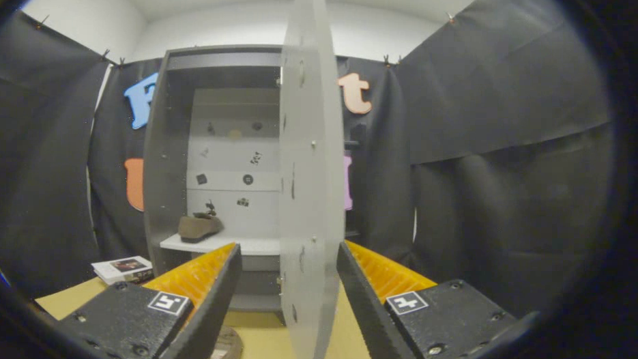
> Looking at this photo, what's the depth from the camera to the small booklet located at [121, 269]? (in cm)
51.4 cm
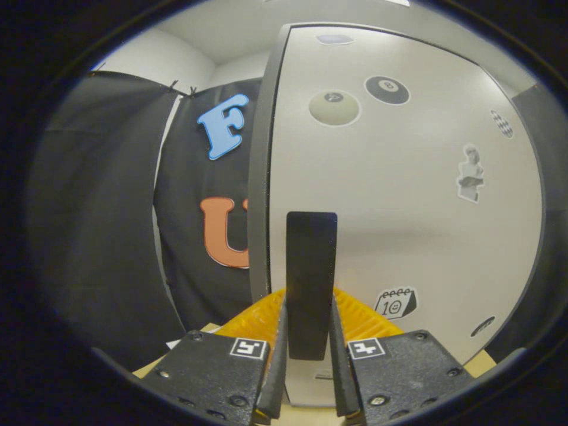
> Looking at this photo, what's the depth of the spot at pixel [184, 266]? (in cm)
84.7 cm
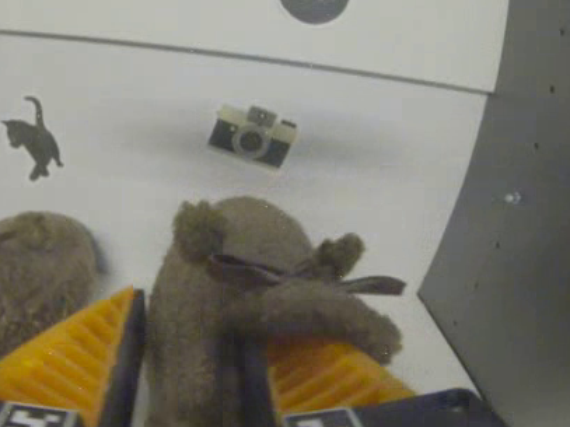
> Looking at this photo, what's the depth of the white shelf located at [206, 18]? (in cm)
20.6 cm
